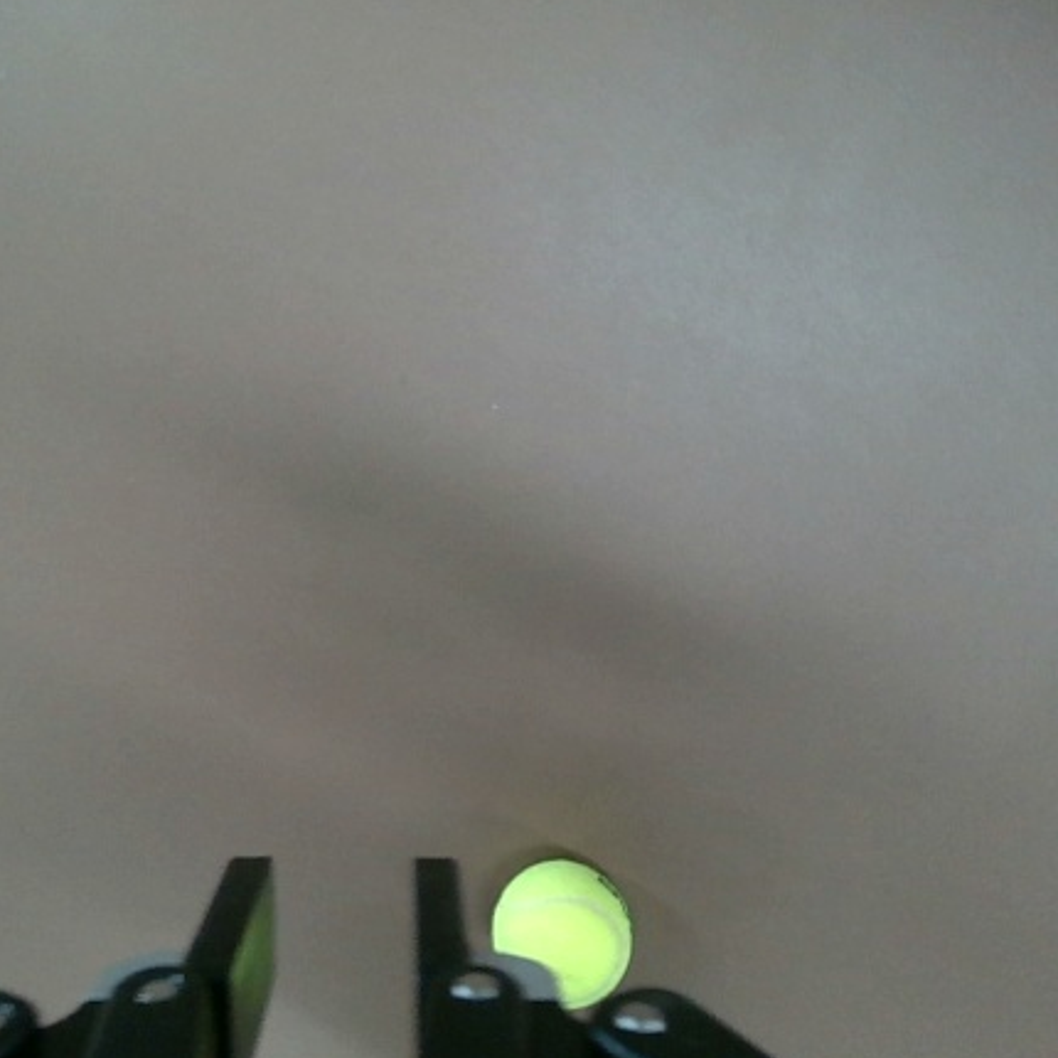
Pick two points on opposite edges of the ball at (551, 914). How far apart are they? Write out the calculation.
Actual size: about 6.6 cm
Endpoints: (509, 882), (627, 972)
Size in pixels = sqrt((627 - 509)^2 + (972 - 882)^2) = 148 px
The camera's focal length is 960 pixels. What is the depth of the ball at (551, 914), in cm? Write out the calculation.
Depth = focal length * actual size / size in pixels = 960 * 6.6 / 148 = 42.8 cm
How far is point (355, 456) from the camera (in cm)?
46.6
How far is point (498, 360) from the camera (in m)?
0.44
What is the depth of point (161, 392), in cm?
48.5
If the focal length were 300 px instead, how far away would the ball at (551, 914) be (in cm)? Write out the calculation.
Depth = focal length * actual size / size in pixels = 300 * 6.6 / 148 = 13.4 cm
